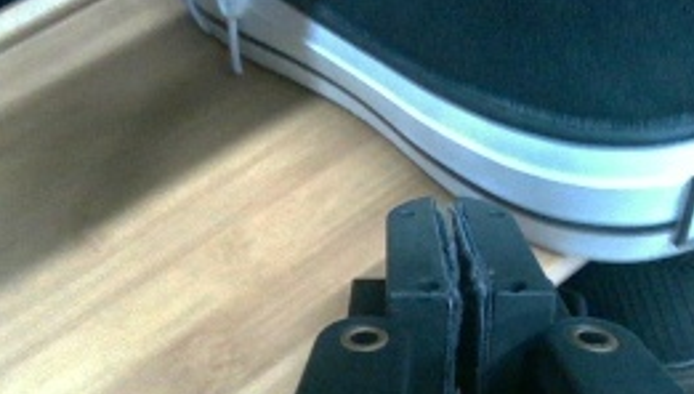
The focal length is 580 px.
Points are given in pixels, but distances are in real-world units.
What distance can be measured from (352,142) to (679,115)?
84 mm

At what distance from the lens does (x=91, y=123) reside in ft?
0.639

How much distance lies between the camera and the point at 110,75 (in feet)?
0.686

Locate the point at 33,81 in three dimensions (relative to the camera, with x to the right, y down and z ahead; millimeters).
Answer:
(-112, -41, 219)

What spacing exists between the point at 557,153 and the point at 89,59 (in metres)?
0.179

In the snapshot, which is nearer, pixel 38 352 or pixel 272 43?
pixel 38 352

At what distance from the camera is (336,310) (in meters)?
0.125

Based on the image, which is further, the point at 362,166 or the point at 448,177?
the point at 362,166

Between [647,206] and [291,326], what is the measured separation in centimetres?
7.7

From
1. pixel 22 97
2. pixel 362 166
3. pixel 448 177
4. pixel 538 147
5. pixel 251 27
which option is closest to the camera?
pixel 538 147

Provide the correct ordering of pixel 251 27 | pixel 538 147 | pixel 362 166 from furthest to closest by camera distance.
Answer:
pixel 251 27
pixel 362 166
pixel 538 147

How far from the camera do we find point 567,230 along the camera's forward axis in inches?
4.23

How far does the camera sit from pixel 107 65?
8.40 inches

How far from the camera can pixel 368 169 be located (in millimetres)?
151

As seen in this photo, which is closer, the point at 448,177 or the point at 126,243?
the point at 448,177

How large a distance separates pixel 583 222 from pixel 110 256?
4.68 inches

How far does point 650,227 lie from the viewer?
10.4 centimetres

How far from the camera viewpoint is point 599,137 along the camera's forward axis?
0.327 ft

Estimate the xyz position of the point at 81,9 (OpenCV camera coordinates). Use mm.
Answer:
(-105, -74, 241)

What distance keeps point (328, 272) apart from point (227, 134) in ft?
0.204

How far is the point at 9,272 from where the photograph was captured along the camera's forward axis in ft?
0.536

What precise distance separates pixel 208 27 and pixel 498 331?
6.56 inches

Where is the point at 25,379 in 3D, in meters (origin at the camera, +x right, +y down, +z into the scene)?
(-0.076, 0.043, 0.140)
